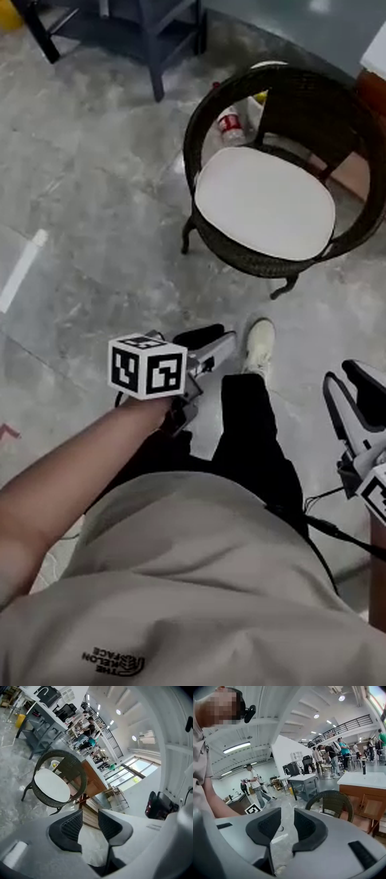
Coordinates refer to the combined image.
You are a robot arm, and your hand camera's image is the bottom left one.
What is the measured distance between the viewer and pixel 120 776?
4.439 metres

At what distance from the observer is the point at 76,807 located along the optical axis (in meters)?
1.133

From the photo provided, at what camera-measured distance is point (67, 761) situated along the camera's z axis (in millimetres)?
596

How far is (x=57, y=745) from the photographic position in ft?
3.680

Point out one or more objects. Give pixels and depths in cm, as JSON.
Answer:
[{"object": "cushion", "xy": [51, 785], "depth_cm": 44.7}]

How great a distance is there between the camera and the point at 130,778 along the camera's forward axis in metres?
3.718

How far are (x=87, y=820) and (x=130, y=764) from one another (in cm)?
542.9

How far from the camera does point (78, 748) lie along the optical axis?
2.473 m

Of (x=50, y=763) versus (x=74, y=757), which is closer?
(x=74, y=757)

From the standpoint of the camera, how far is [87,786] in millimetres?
931

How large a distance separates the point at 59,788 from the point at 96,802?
1360mm

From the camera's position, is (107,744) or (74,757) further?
(107,744)

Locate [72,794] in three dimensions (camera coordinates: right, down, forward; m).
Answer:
(-0.473, 0.242, 1.041)

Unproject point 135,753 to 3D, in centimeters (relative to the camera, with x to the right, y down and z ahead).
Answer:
(389.0, -281.8, 477.9)

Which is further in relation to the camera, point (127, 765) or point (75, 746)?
point (127, 765)

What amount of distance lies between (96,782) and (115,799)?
222.4cm

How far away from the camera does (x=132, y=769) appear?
13.275 ft

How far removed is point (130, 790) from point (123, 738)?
5.391m
